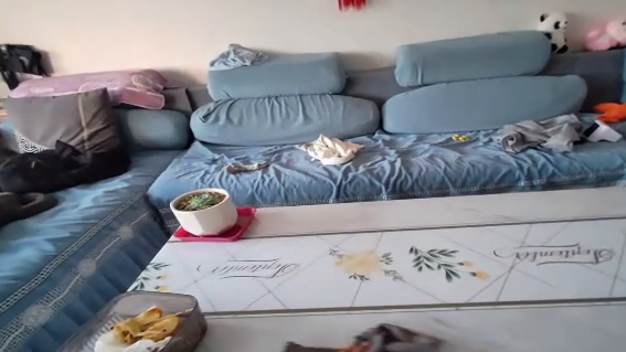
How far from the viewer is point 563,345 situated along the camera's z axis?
1.384ft

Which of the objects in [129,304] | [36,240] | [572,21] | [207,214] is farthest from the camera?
[572,21]

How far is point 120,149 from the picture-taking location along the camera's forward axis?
62.79 inches

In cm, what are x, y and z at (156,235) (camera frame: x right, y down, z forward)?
(-59.0, 30.3, 129.8)

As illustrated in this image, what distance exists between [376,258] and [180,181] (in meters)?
0.944

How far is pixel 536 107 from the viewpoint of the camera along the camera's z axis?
5.478ft

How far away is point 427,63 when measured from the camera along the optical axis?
1586 millimetres

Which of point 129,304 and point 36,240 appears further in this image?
point 36,240

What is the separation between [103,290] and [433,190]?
111.6cm

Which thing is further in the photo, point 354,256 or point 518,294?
point 354,256

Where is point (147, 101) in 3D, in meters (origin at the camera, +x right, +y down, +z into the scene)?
(-0.757, -0.439, 1.697)

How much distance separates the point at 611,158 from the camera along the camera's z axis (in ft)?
3.787

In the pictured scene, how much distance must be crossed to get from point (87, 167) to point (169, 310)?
1.202 meters

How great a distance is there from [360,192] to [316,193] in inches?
6.15

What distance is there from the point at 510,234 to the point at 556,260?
4.47 inches

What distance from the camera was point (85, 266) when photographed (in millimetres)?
971

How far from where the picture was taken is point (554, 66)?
1.654 m

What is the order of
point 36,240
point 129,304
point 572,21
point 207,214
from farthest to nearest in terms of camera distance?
point 572,21
point 36,240
point 207,214
point 129,304

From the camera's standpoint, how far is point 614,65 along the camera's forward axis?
1.579 m

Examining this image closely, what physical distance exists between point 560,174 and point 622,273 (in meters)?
0.710

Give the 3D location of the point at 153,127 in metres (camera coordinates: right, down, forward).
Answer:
(-0.741, -0.284, 1.694)

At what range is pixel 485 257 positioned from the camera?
2.088ft
